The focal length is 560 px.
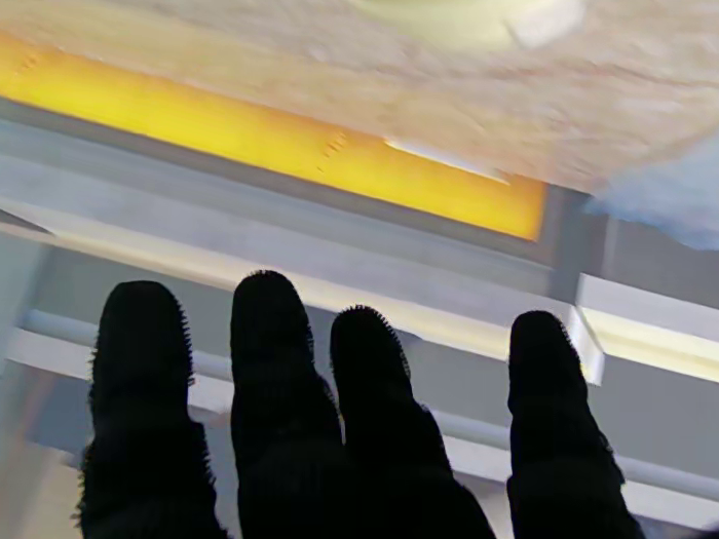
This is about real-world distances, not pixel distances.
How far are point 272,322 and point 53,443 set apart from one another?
47.0 centimetres

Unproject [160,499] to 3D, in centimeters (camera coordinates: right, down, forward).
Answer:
(-3.0, 3.6, 9.3)

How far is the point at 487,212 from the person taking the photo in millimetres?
535

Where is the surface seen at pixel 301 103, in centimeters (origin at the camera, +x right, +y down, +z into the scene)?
(-5.0, -14.8, 49.8)

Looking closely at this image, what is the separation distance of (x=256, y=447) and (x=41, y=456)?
48.0cm

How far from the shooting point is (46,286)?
1.694 ft

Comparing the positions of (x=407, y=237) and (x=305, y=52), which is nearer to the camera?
(x=305, y=52)

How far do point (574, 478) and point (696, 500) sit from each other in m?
0.496

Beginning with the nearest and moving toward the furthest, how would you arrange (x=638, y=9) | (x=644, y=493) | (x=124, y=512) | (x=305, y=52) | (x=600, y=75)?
(x=124, y=512) < (x=638, y=9) < (x=600, y=75) < (x=305, y=52) < (x=644, y=493)

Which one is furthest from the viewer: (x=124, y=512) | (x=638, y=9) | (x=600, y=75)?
(x=600, y=75)

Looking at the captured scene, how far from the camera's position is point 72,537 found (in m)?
0.489

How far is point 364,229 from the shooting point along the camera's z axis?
1.730ft

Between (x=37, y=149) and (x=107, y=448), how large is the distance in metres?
0.514

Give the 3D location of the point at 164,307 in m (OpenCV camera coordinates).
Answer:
(-0.037, 0.007, 0.114)

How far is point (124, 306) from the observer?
0.113 metres

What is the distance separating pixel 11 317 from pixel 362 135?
344 mm

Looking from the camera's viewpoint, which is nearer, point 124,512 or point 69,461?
point 124,512

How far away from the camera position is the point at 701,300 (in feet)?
1.711

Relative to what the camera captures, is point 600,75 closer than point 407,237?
Yes

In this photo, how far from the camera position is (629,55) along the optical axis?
278 mm

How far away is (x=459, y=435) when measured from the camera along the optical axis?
49.8cm

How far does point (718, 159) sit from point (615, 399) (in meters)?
0.240

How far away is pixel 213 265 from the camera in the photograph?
52.0 centimetres
